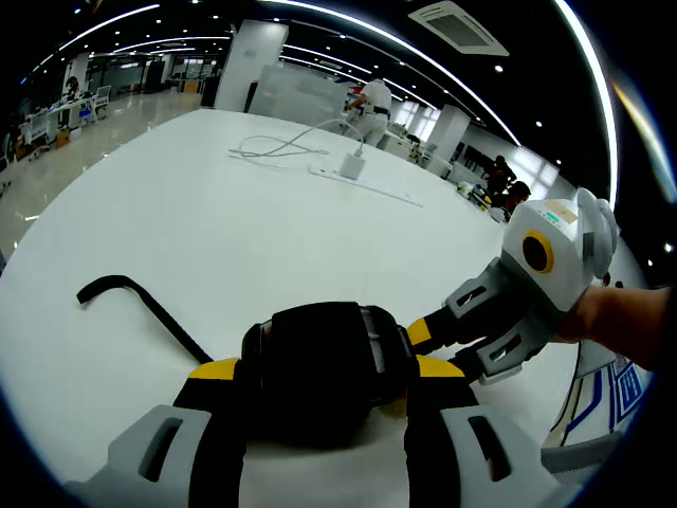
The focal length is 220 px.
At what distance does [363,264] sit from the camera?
0.864ft

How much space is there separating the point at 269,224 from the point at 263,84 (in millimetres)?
922

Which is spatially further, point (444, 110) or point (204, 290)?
point (444, 110)

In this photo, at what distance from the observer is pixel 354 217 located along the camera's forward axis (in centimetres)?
34.5

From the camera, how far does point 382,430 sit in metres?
0.125

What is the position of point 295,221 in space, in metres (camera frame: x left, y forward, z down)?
(0.047, 0.278, -0.045)

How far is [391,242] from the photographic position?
328 millimetres

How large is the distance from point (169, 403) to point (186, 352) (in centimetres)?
4.0

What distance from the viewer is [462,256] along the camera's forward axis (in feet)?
1.325

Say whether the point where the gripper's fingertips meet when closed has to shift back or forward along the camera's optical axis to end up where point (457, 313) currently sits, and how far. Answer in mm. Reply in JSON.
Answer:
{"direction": "forward", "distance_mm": 30}

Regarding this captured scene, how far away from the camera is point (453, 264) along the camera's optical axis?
1.178 feet

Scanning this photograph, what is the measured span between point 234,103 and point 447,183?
4281 millimetres

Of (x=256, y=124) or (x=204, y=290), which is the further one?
(x=256, y=124)

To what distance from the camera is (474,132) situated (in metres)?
4.799

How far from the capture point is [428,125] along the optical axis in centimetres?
519.9

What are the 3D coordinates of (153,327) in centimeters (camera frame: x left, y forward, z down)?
(13.0, 11.8, 5.1)

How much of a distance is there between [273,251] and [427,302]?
0.624 feet

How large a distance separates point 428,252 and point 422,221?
0.122 m

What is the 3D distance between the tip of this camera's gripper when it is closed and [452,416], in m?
0.072

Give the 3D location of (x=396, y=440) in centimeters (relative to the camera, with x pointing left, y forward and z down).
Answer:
(-4.7, 11.9, 13.7)

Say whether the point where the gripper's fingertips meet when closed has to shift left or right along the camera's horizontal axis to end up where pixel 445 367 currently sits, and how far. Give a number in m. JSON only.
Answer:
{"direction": "right", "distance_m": 0.050}

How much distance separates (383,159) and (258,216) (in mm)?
721

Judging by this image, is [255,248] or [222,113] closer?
[255,248]

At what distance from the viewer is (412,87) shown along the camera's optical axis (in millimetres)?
4682

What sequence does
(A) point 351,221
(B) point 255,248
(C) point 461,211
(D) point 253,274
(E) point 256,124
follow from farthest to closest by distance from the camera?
(C) point 461,211 > (E) point 256,124 > (A) point 351,221 > (B) point 255,248 > (D) point 253,274

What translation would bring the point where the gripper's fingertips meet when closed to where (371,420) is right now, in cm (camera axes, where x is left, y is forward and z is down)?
(-2.5, 1.4, 6.0)

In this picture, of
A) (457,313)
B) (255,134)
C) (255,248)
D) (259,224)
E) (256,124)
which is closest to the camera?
(457,313)
